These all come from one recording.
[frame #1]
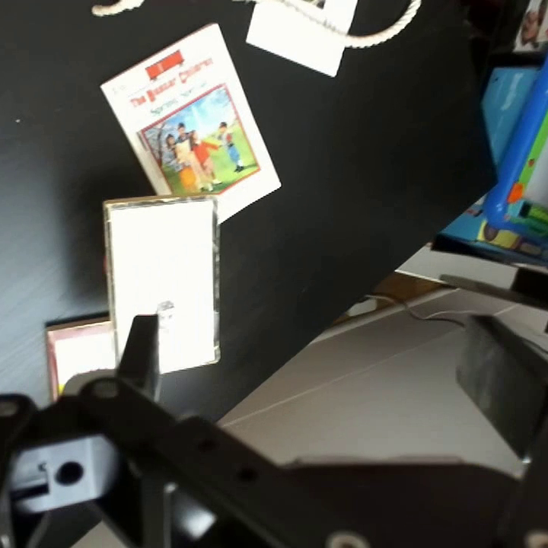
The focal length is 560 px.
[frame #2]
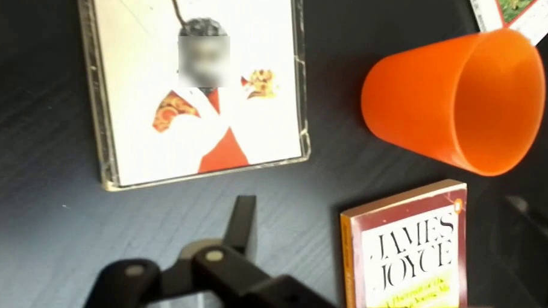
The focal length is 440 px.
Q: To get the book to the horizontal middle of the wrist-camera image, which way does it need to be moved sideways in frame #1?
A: right
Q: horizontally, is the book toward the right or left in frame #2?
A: right
